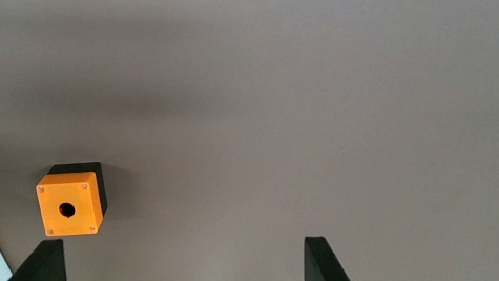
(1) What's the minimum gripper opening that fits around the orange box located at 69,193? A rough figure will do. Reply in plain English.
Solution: A gripper closing on the orange box located at 69,193 needs an opening of about 9 cm.
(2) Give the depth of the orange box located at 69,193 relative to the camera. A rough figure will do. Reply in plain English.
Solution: In camera coordinates, the orange box located at 69,193 has a depth of 54 cm.
